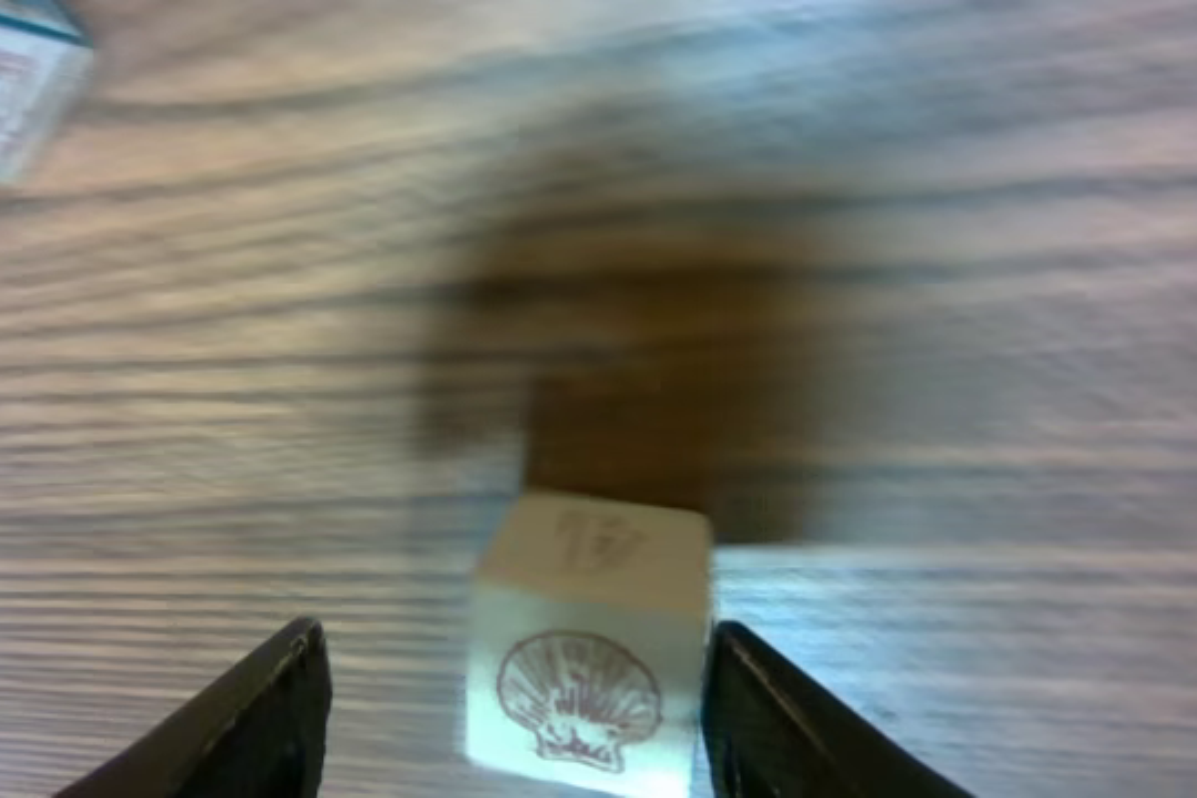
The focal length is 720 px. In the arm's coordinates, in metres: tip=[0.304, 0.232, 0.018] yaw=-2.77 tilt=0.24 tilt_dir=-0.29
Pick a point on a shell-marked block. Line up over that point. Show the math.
Shell-marked block: pixel (590, 643)
Going straight down, the gripper lands at: (510, 659)
Offset right in the picture ≈ 0.011 m
Offset up in the picture ≈ 0.005 m
Picture right, in the arm's axes = (cos(yaw), sin(yaw)) = (cos(-2.77), sin(-2.77)) = (-0.932, -0.363)
Picture up, in the arm's axes = (-sin(yaw), cos(yaw)) = (0.363, -0.932)
Move = offset right * picture right + offset up * picture up = 0.011 * (-0.932, -0.363) + 0.005 * (0.363, -0.932) = (-0.008, -0.009) m
Target = tip + move = (0.304, 0.232) + (-0.008, -0.009) = (0.296, 0.223) m
Length of the move = sqrt((-0.008)^2 + (-0.009)^2) = 0.012 m
Already lined up (within 0.02 m)? 0.012 < 0.02, so yes
